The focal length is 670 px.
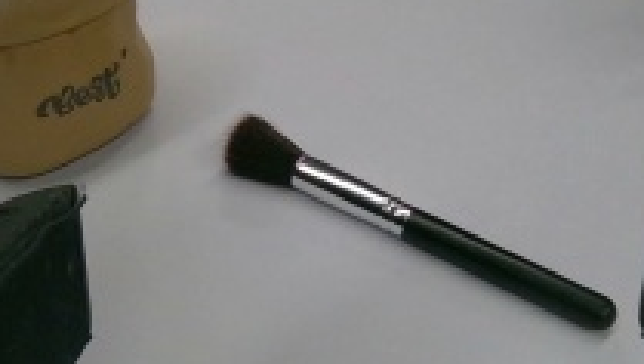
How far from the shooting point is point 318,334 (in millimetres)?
214

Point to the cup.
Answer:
(35,66)

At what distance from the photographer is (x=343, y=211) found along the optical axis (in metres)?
0.246

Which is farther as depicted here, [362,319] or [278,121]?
[278,121]

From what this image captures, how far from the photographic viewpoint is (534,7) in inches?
13.84

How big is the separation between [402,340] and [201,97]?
13.9 cm

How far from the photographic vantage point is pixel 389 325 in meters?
0.218

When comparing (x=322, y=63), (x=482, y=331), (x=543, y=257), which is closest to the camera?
(x=482, y=331)

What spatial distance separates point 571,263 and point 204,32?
195 mm

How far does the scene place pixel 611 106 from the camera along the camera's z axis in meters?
0.299

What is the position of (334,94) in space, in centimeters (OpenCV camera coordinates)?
(0.5, -3.9, 29.5)

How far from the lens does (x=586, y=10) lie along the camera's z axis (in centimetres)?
35.1

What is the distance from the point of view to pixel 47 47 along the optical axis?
0.712 ft

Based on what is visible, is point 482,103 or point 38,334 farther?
point 482,103

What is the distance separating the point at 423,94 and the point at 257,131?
0.282ft

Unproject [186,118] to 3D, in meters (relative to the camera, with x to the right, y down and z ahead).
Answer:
(-0.057, -0.026, 0.279)

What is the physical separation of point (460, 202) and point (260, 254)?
7.9 centimetres

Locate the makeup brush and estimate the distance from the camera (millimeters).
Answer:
(414, 223), 235 millimeters

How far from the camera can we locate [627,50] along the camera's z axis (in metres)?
0.329
